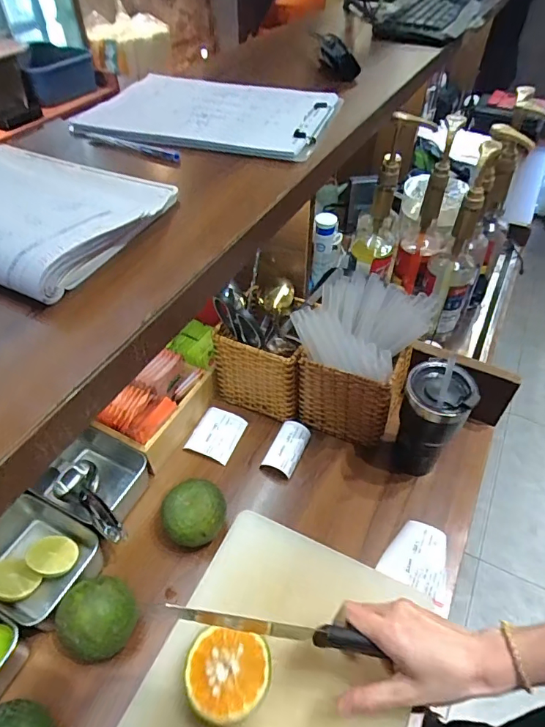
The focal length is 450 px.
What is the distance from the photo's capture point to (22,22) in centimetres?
172.9

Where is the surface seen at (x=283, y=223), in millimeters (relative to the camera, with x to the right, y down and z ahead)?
(14, -186, 601)

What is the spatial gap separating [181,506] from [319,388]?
0.230m

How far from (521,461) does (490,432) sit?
1055 millimetres

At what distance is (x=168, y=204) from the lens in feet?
1.440

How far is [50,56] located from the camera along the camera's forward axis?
1575mm

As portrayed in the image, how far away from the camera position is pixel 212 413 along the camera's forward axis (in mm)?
679

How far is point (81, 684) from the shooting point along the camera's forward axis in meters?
0.464

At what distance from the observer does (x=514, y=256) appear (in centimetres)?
105.9

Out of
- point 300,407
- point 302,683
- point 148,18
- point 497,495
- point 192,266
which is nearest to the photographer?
point 192,266

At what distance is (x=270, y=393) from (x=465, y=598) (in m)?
1.006

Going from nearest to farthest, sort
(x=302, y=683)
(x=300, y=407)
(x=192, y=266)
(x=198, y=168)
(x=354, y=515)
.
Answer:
(x=192, y=266) < (x=302, y=683) < (x=198, y=168) < (x=354, y=515) < (x=300, y=407)

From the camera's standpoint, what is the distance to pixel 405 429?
56.9cm

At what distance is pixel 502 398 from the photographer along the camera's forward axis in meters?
0.629

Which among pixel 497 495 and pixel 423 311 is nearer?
pixel 423 311

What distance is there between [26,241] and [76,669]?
43.2 centimetres

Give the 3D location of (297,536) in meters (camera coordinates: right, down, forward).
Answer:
(0.031, 0.213, 0.557)

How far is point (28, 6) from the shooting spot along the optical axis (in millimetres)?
1954

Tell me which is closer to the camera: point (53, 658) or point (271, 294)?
point (53, 658)

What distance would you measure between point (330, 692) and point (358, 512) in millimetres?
199

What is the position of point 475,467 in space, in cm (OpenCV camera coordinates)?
(28.3, 14.6, 63.0)

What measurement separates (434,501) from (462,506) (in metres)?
0.037

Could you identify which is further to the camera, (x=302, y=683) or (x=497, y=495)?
(x=497, y=495)
